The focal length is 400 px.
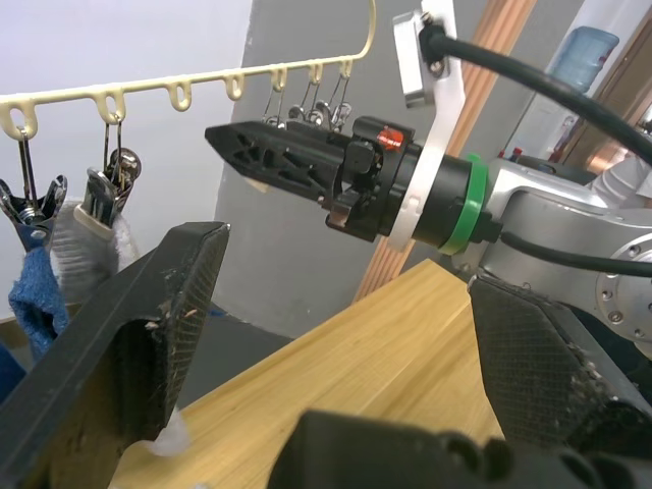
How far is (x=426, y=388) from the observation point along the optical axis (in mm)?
413

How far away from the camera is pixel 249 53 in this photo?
88.2 cm

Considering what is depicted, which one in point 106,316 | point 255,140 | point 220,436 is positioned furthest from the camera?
point 220,436

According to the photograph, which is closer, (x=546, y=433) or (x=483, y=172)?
(x=546, y=433)

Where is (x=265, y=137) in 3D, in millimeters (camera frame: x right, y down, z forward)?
(-27, -47, 178)

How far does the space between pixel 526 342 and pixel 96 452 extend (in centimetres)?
7.5

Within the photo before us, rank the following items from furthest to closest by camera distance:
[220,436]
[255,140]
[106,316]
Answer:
[220,436] > [255,140] > [106,316]

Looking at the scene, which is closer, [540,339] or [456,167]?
[540,339]

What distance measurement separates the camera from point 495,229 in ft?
0.623

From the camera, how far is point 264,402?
0.376 meters

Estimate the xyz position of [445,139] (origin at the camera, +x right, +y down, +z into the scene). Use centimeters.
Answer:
(5.3, -4.6, 17.8)

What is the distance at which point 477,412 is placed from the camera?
39.2cm

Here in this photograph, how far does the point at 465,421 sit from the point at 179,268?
0.387 meters

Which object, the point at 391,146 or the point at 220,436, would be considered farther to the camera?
the point at 220,436

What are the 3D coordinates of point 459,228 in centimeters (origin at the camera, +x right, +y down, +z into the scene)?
(6.3, -0.7, 18.8)

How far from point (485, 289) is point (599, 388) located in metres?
0.038

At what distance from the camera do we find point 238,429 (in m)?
0.348

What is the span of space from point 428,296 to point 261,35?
65.8cm

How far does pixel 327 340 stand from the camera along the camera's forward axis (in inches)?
18.07

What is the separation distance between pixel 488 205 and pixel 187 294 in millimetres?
160

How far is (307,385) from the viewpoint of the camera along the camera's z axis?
0.400 m

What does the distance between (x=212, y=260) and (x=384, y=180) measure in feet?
0.381

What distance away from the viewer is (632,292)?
0.591ft
